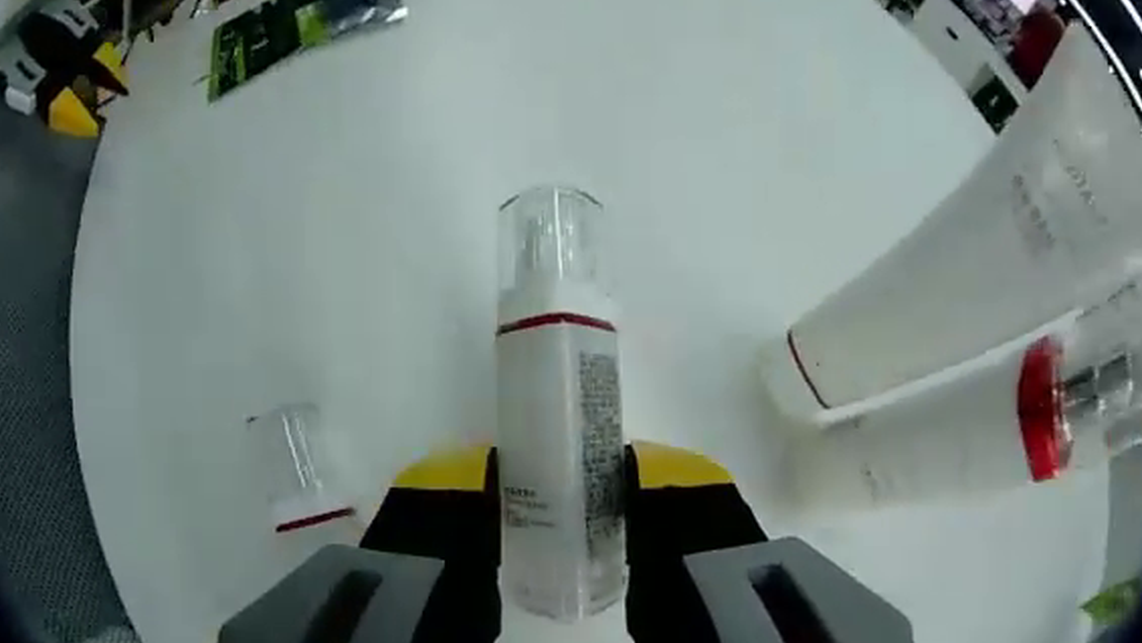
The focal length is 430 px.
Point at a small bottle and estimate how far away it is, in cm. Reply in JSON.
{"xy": [560, 445], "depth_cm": 9.3}
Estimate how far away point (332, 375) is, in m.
0.154
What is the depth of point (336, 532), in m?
0.124
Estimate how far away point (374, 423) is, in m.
0.149
